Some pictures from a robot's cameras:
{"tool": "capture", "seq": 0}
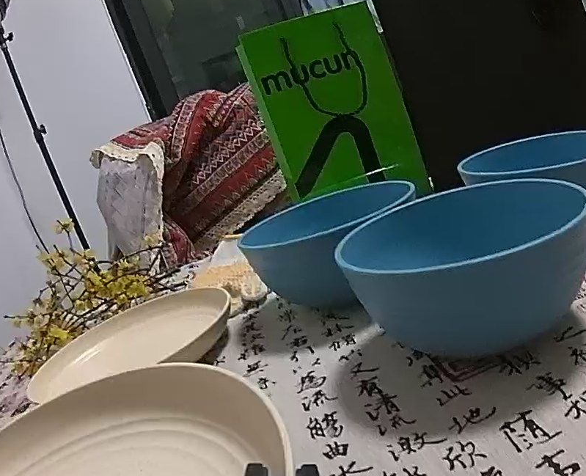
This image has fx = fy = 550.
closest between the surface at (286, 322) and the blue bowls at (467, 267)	blue bowls at (467, 267)
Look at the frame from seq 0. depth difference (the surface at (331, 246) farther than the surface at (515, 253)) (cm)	15
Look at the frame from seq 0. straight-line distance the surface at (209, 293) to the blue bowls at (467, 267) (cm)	32
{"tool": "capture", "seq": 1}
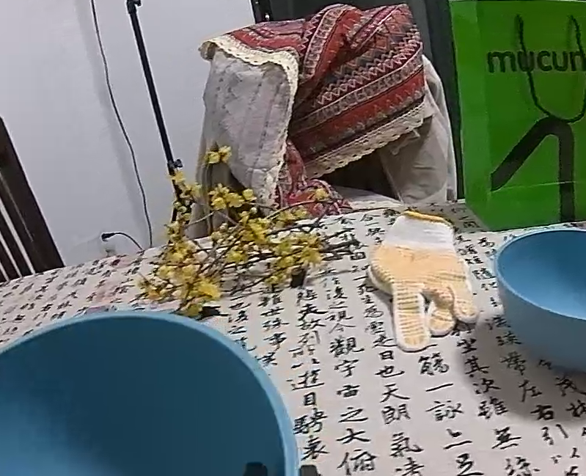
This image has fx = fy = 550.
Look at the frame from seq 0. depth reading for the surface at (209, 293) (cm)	51
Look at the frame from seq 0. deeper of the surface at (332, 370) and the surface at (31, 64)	surface at (31, 64)
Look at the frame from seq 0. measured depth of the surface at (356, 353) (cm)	35
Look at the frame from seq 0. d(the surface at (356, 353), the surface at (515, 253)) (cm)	15
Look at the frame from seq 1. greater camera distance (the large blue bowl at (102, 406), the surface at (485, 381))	surface at (485, 381)
